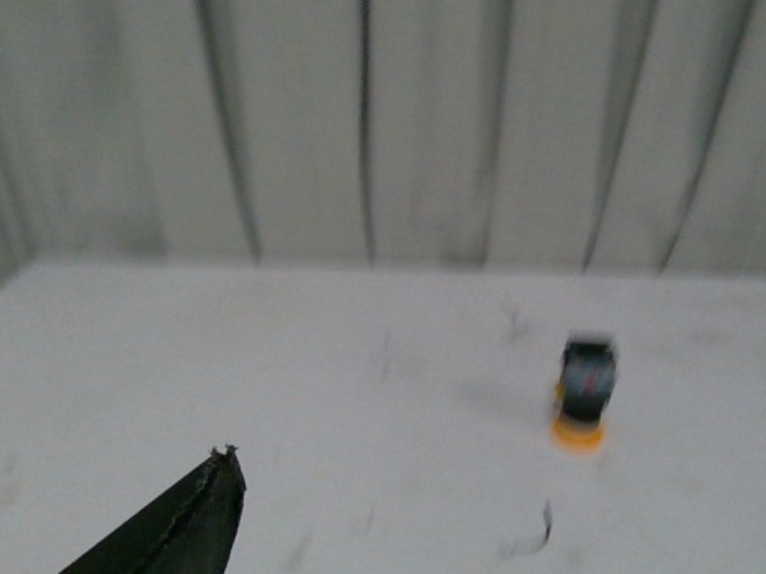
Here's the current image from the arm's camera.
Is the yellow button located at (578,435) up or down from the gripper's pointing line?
down
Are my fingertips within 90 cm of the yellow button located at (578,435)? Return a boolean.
true
